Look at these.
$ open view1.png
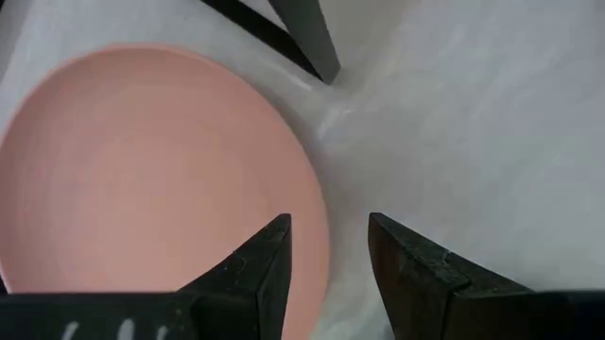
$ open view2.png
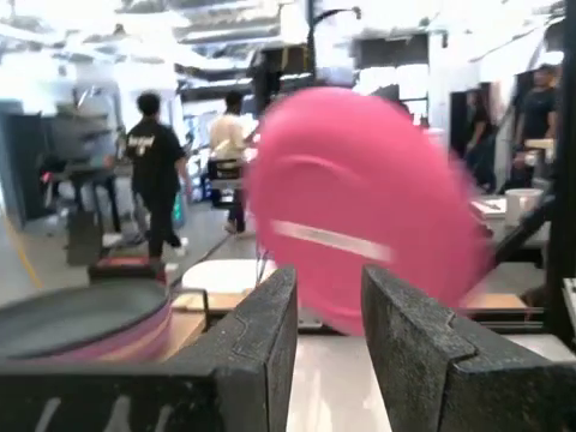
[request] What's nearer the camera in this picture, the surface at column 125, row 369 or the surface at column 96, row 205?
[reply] the surface at column 125, row 369
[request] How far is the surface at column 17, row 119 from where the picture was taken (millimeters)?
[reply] about 4436 mm
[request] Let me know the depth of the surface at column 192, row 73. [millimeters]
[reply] about 4966 mm
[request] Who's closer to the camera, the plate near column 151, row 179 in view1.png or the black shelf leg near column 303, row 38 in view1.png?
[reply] the black shelf leg
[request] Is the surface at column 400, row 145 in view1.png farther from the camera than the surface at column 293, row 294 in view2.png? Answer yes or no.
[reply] yes
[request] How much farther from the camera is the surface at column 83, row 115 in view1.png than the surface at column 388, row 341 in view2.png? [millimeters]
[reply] 118 mm
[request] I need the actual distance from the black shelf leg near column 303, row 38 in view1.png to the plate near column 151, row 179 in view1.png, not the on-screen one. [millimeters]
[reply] about 140 mm
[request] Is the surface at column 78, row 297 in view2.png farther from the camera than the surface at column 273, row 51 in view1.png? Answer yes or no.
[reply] yes
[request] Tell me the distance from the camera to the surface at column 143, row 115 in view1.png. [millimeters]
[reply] about 193 mm
